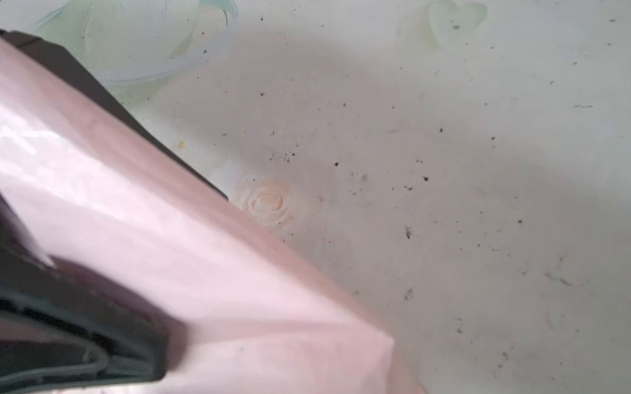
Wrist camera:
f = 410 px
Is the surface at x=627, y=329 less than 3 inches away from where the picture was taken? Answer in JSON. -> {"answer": false}
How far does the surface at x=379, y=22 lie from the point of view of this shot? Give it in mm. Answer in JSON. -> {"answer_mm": 286}
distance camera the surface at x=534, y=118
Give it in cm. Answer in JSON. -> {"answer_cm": 23.4}
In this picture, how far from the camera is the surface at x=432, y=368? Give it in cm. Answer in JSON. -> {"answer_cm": 20.0}
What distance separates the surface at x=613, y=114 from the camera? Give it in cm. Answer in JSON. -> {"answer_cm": 22.5}
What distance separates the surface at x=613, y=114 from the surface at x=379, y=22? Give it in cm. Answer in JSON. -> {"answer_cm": 14.0}
